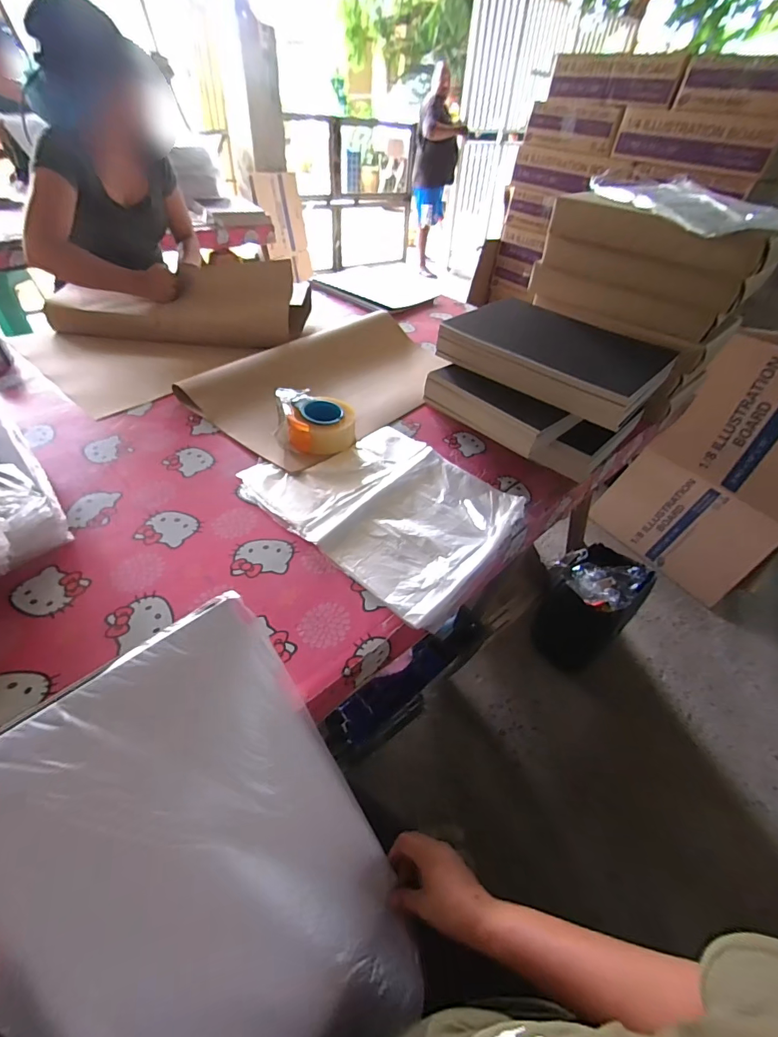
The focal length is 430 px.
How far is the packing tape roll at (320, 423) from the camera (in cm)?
82.2
